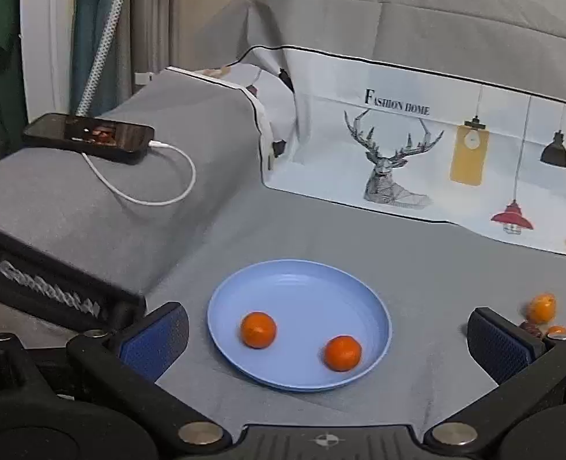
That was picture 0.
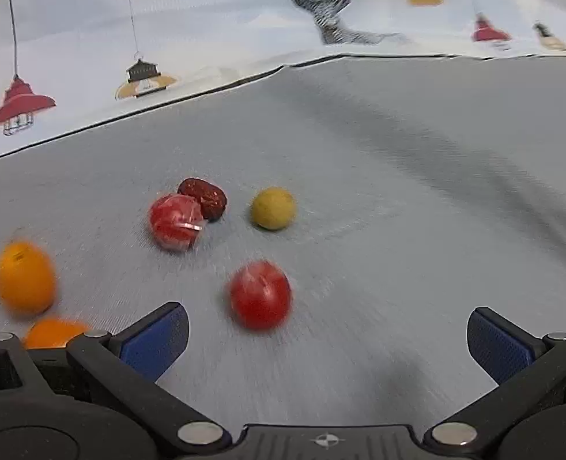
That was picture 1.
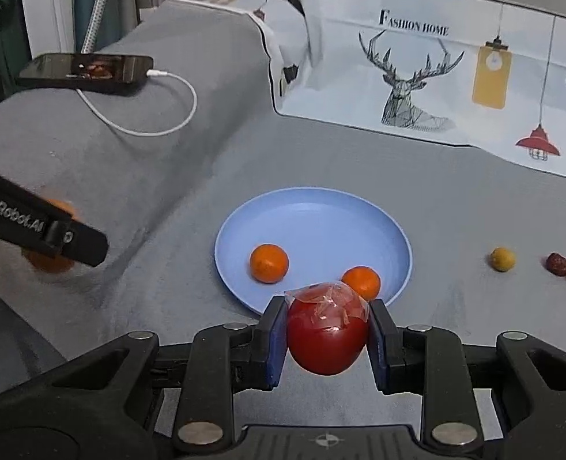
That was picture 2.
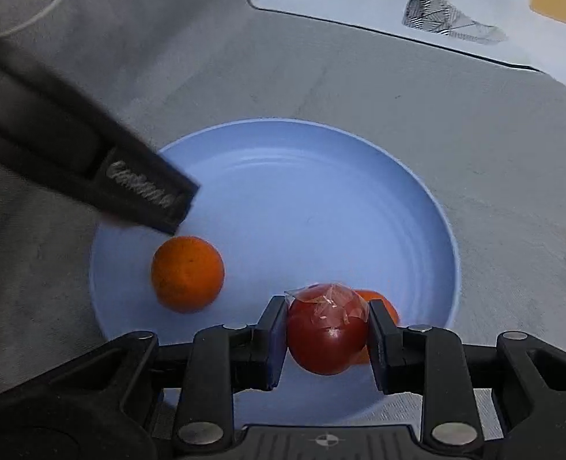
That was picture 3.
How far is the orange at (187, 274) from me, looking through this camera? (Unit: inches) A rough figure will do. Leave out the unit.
8
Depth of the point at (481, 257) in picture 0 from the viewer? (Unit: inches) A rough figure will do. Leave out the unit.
24
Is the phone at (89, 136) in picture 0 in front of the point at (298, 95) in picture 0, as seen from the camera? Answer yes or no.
Yes
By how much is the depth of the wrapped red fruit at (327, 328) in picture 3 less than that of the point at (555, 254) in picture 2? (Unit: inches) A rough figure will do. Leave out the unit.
12
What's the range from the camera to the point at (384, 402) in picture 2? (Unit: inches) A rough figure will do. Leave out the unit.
13
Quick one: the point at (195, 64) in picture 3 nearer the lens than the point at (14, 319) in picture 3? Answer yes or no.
No
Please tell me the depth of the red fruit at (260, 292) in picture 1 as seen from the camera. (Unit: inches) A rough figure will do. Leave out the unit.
8
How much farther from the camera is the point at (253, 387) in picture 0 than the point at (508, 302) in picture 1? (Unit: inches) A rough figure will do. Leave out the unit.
8
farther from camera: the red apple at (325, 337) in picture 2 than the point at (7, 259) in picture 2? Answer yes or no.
No
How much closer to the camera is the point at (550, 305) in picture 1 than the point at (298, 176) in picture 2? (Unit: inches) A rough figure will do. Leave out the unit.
15
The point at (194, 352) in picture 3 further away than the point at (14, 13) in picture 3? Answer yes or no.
No
